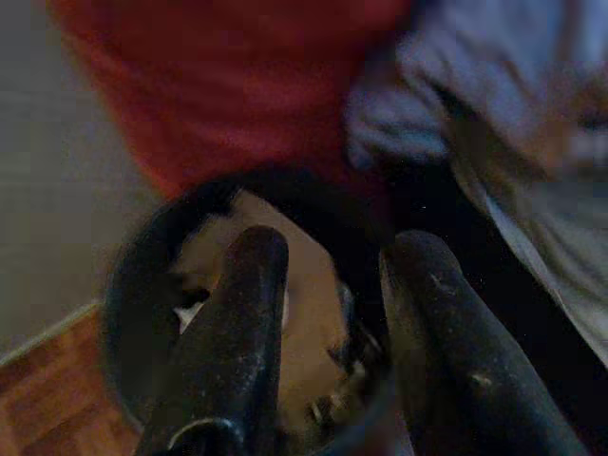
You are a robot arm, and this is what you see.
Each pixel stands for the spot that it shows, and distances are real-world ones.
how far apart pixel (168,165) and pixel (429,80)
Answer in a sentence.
Measured in 3D, the distance from pixel (168,165) to pixel (429,80) is 27.0 cm.

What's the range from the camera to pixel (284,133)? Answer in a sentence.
Pixel (284,133) sits 41.6 cm from the camera.

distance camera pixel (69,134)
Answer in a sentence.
The depth of pixel (69,134) is 44.2 cm.

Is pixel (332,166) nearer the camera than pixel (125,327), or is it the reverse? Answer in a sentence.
Of pixel (332,166) and pixel (125,327), the camera is closer to pixel (125,327).

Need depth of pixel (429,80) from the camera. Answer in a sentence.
Pixel (429,80) is at a depth of 35.6 cm.

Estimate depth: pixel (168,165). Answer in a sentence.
Pixel (168,165) is at a depth of 39.1 cm.

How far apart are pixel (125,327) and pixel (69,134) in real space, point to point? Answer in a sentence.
The segment joining pixel (125,327) and pixel (69,134) has a length of 23.5 cm.

